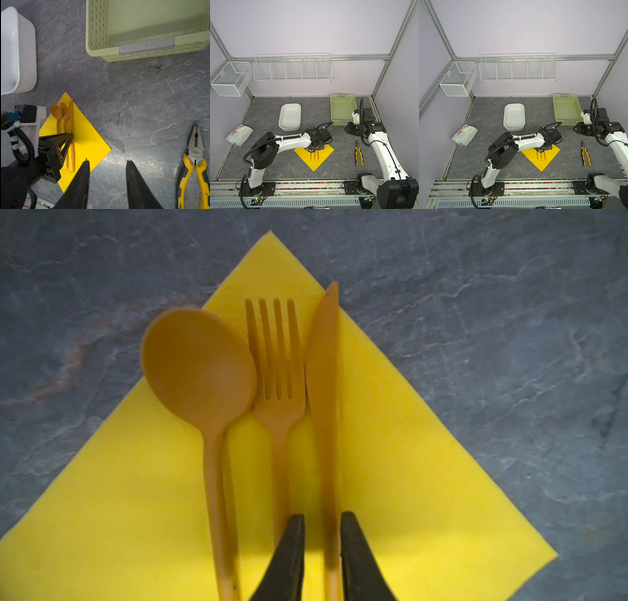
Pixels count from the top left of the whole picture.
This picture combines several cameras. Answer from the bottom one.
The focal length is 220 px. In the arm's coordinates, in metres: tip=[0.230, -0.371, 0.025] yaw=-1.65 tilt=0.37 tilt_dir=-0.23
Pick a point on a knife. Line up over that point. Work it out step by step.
Knife: pixel (324, 378)
Going straight down, the gripper lands at: (314, 515)
Gap right in the picture ≈ 0.004 m
Gap up in the picture ≈ 0.060 m
Picture right, in the arm's axes = (cos(yaw), sin(yaw)) = (cos(-1.65), sin(-1.65)) = (-0.079, -0.997)
Picture up, in the arm's axes = (-sin(yaw), cos(yaw)) = (0.997, -0.079)
Move = gap right × picture right + gap up × picture up = 0.004 × (-0.079, -0.997) + 0.060 × (0.997, -0.079) = (0.060, -0.009) m
New position = tip + move = (0.230, -0.371) + (0.060, -0.009) = (0.290, -0.380) m
Distance to move = √(0.060² + (-0.009)²) = 0.061 m
Lined up before moving (within 0.02 m)? 0.061 ≥ 0.02, so no
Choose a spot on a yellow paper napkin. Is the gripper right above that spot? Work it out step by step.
Yellow paper napkin: pixel (424, 487)
Going straight down, the gripper lands at: (314, 515)
Gap right in the picture ≈ 0.052 m
Gap up in the picture ≈ 0.011 m
Picture right, in the arm's axes = (cos(yaw), sin(yaw)) = (cos(-1.65), sin(-1.65)) = (-0.079, -0.997)
Picture up, in the arm's axes = (-sin(yaw), cos(yaw)) = (0.997, -0.079)
Move = gap right × picture right + gap up × picture up = 0.052 × (-0.079, -0.997) + 0.011 × (0.997, -0.079) = (0.007, -0.053) m
New position = tip + move = (0.230, -0.371) + (0.007, -0.053) = (0.237, -0.424) m
Distance to move = √(0.007² + (-0.053)²) = 0.053 m
Lined up (within 0.02 m)? 0.053 ≥ 0.02, so no
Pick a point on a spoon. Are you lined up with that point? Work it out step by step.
Spoon: pixel (199, 365)
Going straight down, the gripper lands at: (314, 515)
Gap right in the picture ≈ -0.043 m
Gap up in the picture ≈ 0.065 m
Picture right, in the arm's axes = (cos(yaw), sin(yaw)) = (cos(-1.65), sin(-1.65)) = (-0.079, -0.997)
Picture up, in the arm's axes = (-sin(yaw), cos(yaw)) = (0.997, -0.079)
Move = gap right × picture right + gap up × picture up = -0.043 × (-0.079, -0.997) + 0.065 × (0.997, -0.079) = (0.068, 0.038) m
New position = tip + move = (0.230, -0.371) + (0.068, 0.038) = (0.298, -0.333) m
Distance to move = √(0.068² + 0.038²) = 0.078 m
Lined up (within 0.02 m)? 0.078 ≥ 0.02, so no
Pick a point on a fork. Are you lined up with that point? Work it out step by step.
Fork: pixel (277, 398)
Going straight down, the gripper lands at: (314, 515)
Gap right in the picture ≈ -0.016 m
Gap up in the picture ≈ 0.052 m
Picture right, in the arm's axes = (cos(yaw), sin(yaw)) = (cos(-1.65), sin(-1.65)) = (-0.079, -0.997)
Picture up, in the arm's axes = (-sin(yaw), cos(yaw)) = (0.997, -0.079)
Move = gap right × picture right + gap up × picture up = -0.016 × (-0.079, -0.997) + 0.052 × (0.997, -0.079) = (0.053, 0.012) m
New position = tip + move = (0.230, -0.371) + (0.053, 0.012) = (0.283, -0.359) m
Distance to move = √(0.053² + 0.012²) = 0.054 m
Lined up (within 0.02 m)? 0.054 ≥ 0.02, so no
